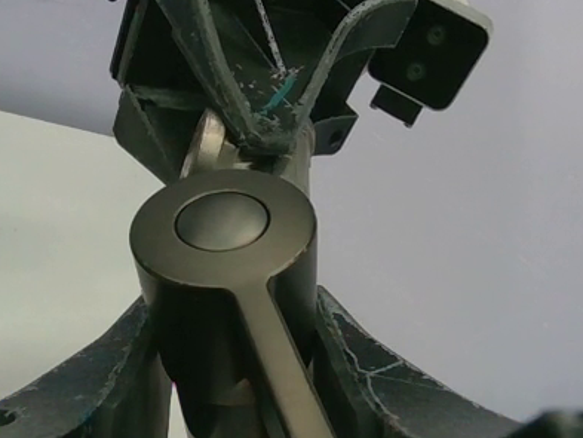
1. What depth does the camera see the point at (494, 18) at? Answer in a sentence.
The estimated depth of the point at (494, 18) from the camera is 812 millimeters.
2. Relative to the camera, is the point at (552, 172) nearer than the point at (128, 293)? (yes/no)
No.
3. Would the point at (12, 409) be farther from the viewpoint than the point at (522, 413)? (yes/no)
No.
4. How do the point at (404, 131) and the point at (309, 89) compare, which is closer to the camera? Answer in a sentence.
Between the point at (404, 131) and the point at (309, 89), the one closer to the camera is the point at (309, 89).
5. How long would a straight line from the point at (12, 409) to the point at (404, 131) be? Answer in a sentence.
As the crow flies, the point at (12, 409) to the point at (404, 131) is 815 millimeters.
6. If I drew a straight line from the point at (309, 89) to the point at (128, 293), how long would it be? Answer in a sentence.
The distance separating the point at (309, 89) and the point at (128, 293) is roughly 481 millimeters.
